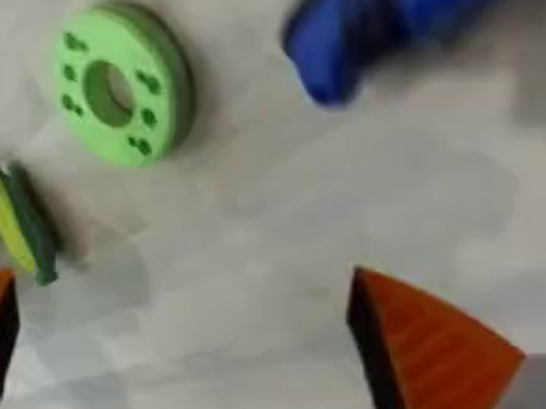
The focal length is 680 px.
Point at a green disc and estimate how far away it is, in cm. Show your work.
Position in the image: (116, 43)
Opposite edges: (80, 14), (166, 153)
Apparent span = √((166 - 80)² + (153 - 14)²) = 163 px
Actual span ≈ 8.6 cm
Distance from the camera = focal length × actual span / apparent span = 680 × 8.6 / 163 = 35.9 cm
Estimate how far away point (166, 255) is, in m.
0.443
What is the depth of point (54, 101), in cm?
43.6
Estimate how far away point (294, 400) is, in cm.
43.5
